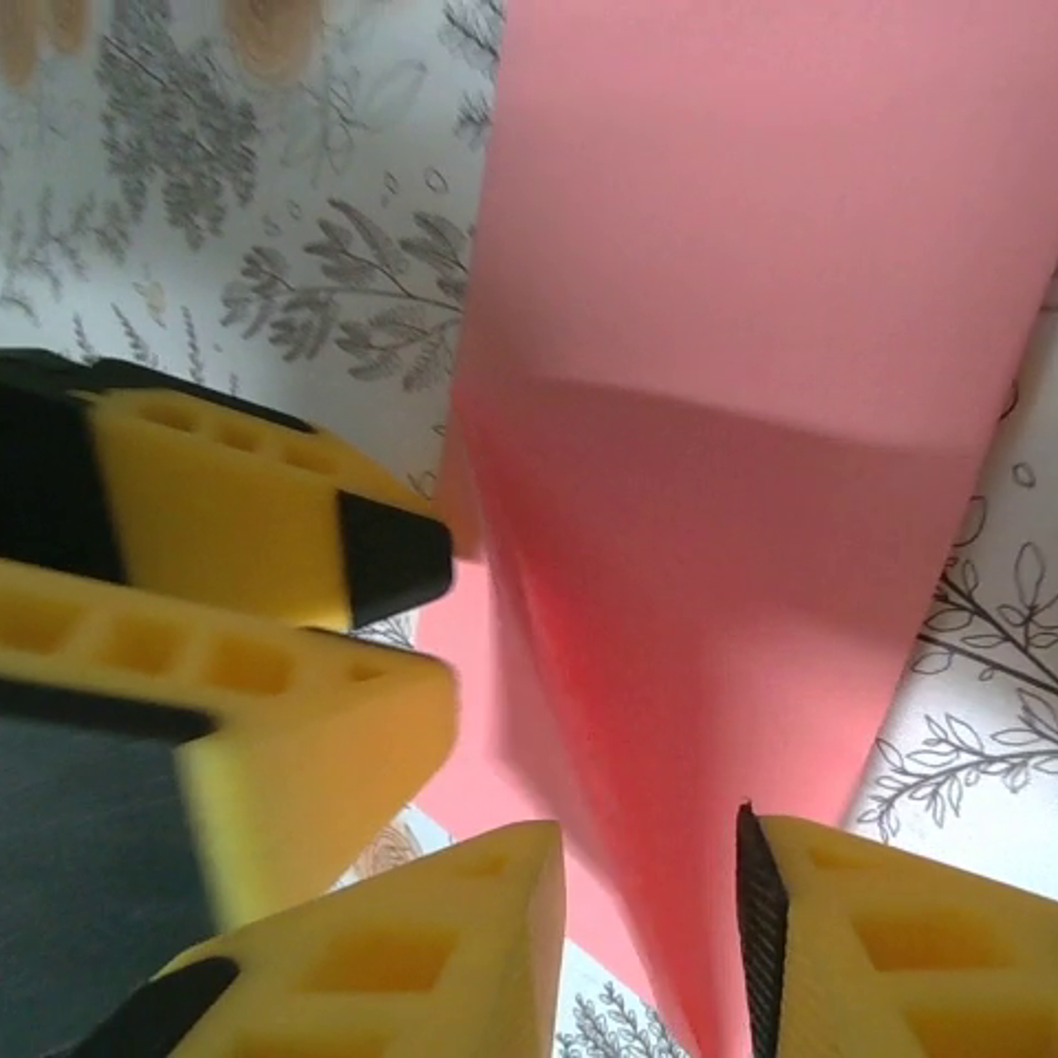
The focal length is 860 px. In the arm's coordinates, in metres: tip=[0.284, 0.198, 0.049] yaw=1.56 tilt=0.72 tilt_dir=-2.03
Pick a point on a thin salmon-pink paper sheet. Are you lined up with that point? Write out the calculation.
Thin salmon-pink paper sheet: at (774, 225)
Spot straight below the gripper: (830, 736)
Error right in the image ≈ -0.009 m
Error up in the image ≈ 0.072 m
Image right, in the arm's axes = (cos(yaw), sin(yaw)) = (cos(1.56), sin(1.56)) = (0.011, 1.000)
Image up, in the arm's axes = (-sin(yaw), cos(yaw)) = (-1.000, 0.011)
Move = error right × image right + error up × image up = -0.009 × (0.011, 1.000) + 0.072 × (-1.000, 0.011) = (-0.072, -0.008) m
Goal = tip + move = (0.284, 0.198) + (-0.072, -0.008) = (0.212, 0.190) m
Length of the move = √((-0.072)² + (-0.008)²) = 0.072 m
Lined up (within 0.02 m)? 0.072 ≥ 0.02, so no
